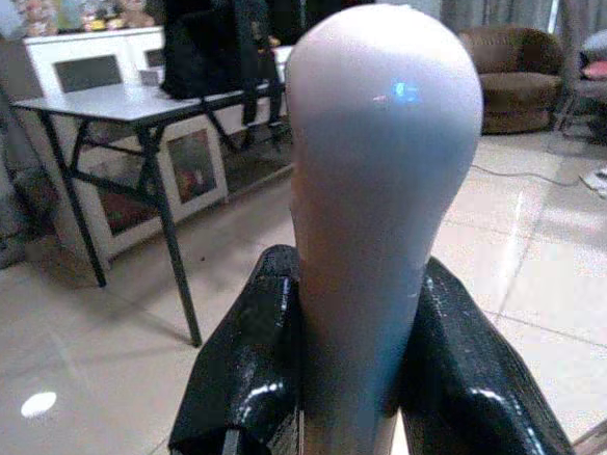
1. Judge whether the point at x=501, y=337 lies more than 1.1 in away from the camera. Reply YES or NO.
YES.
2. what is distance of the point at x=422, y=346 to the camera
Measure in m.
0.06 m.
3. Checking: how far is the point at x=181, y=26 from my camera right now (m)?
0.97 m.
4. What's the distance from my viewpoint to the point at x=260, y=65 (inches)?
39 in.
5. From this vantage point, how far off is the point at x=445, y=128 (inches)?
2 in.
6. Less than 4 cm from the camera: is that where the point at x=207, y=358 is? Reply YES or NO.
NO.
